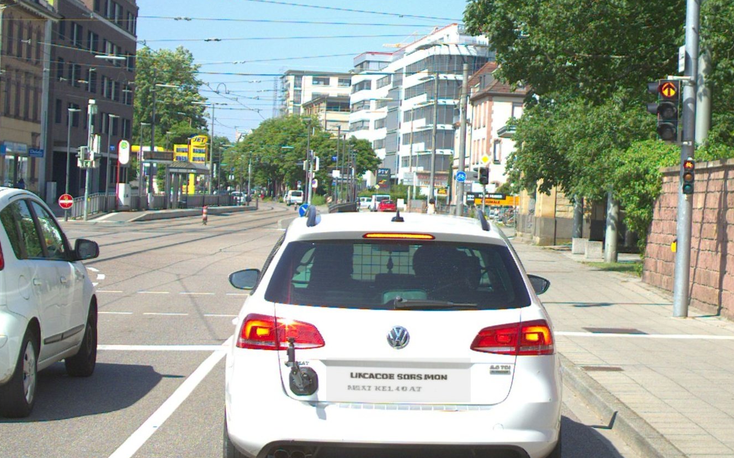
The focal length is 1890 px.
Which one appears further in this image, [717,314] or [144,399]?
[717,314]

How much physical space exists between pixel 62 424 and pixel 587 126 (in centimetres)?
3942

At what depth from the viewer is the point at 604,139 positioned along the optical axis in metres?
50.6

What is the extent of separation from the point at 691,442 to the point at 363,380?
3007mm

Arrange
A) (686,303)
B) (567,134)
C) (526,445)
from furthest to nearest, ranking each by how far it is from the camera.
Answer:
(567,134) → (686,303) → (526,445)

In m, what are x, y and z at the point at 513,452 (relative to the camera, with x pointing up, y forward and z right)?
(-1.04, 8.84, 0.69)

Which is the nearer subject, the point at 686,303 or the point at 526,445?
the point at 526,445

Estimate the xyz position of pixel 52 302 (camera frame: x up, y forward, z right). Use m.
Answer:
(-0.50, 12.96, -2.14)

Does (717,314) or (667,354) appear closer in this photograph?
(667,354)

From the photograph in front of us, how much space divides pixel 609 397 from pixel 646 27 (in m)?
23.4

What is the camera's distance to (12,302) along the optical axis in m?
12.6

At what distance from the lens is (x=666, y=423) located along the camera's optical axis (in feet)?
39.6

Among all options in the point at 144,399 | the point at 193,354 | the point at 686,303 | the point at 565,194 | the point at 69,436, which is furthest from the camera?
the point at 565,194

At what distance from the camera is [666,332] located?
21.6 metres

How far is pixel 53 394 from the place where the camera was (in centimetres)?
1308

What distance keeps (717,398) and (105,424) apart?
4.47 meters

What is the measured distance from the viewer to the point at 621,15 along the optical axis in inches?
1457

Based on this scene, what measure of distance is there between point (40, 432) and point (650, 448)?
3.82 m

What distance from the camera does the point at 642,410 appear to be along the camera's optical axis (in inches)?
508

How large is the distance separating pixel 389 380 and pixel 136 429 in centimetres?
352

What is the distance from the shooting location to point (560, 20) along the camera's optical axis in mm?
37746

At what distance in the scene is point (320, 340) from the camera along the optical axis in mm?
9243

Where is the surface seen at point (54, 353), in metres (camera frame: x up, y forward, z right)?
(-0.86, 13.12, -2.16)
